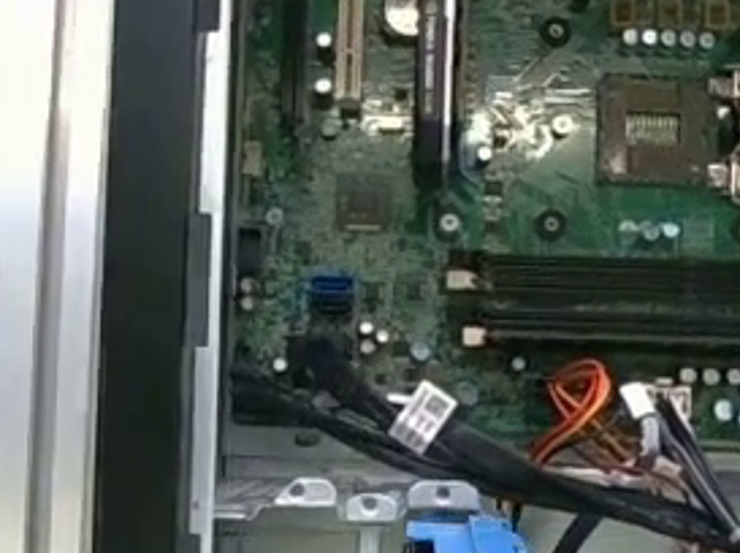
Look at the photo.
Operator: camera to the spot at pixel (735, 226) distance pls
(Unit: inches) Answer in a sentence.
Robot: In this image, the depth of the spot at pixel (735, 226) is roughly 16.0 in.
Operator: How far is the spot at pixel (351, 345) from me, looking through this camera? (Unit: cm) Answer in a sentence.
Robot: Looking through the camera, the spot at pixel (351, 345) is about 40.1 cm away.
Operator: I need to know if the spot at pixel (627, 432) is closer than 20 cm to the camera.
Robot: No
